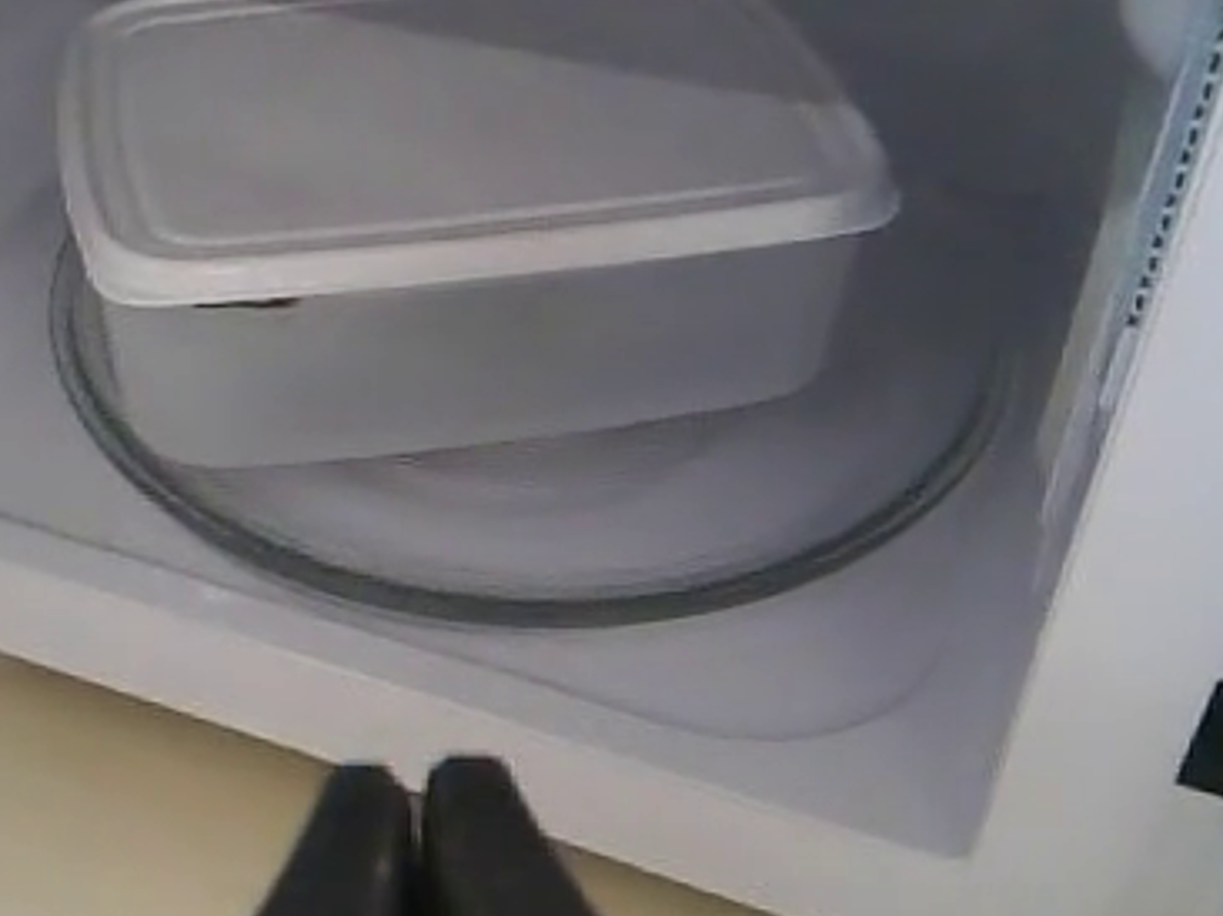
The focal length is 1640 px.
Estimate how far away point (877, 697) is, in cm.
35.0
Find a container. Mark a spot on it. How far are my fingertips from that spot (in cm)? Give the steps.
Where the fingertips would meet: pixel (408, 875), depth ≈ 12.0 cm
Container: pixel (432, 208), depth ≈ 37.6 cm
Ahead = object depth - fingertip depth = 37.6 - 12.0 = 25.6 cm
Right of the fingertips ≈ 0.4 cm
Down from the fingertips ≈ -8.4 cm
Total distance = √(ahead² + right² + down²) = √(25.6² + 0.4² + (-8.4)²) = 26.9 cm
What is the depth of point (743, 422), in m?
0.428
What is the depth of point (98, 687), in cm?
41.0
